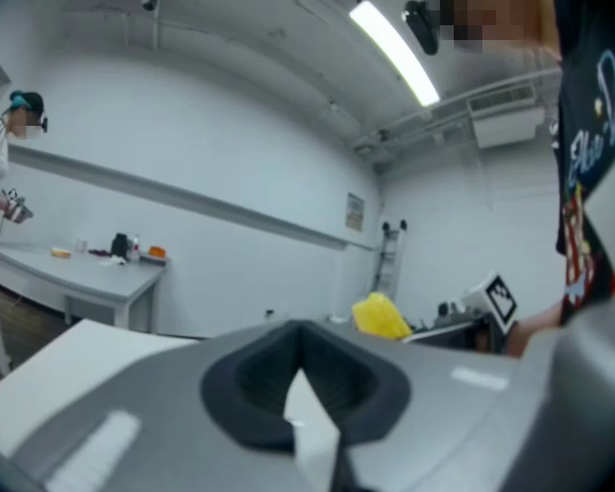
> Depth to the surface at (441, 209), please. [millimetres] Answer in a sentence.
Along the camera's viewing axis, the surface at (441, 209) is 2348 mm out.
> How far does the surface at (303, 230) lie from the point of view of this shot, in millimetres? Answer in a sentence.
The surface at (303, 230) appears at a camera distance of 2307 mm.
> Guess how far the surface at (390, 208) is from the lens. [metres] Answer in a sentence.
The surface at (390, 208) has a depth from the camera of 3.115 m.
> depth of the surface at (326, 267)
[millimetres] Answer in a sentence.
The surface at (326, 267) appears at a camera distance of 2578 mm.
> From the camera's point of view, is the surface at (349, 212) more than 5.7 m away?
No.
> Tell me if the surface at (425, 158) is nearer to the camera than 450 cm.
Yes.
